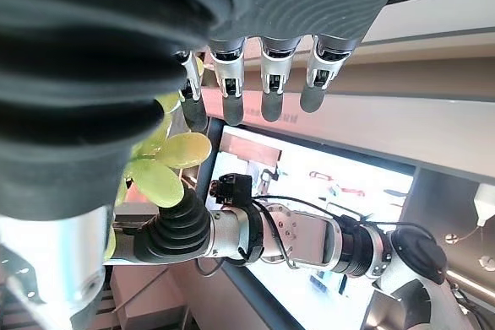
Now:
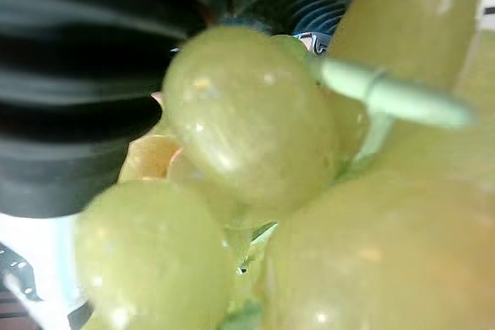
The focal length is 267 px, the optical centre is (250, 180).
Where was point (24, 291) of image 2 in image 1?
on the gripper
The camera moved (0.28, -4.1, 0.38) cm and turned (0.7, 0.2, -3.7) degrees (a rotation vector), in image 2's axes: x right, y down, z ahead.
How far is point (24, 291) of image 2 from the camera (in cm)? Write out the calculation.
Match in image 1: it moves with the camera, so can't triangulate
Depth ≈ 7.5 cm
